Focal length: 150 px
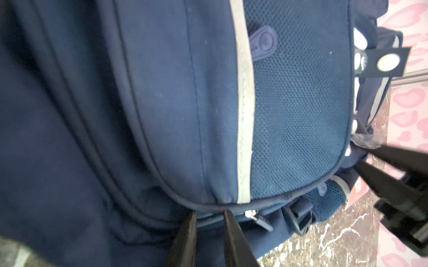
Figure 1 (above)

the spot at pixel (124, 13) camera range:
5.2 centimeters
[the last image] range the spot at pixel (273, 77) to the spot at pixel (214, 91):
3.7 centimeters
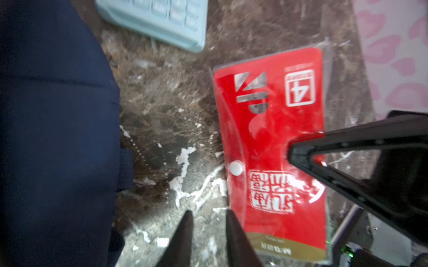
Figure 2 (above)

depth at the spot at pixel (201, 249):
14.2 centimeters
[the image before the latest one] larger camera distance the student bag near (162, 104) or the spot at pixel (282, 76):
the spot at pixel (282, 76)
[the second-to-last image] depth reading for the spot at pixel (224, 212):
8.9 centimeters
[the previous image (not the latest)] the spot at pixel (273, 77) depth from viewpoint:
8.4 centimeters
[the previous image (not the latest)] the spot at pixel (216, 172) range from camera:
8.8 centimeters
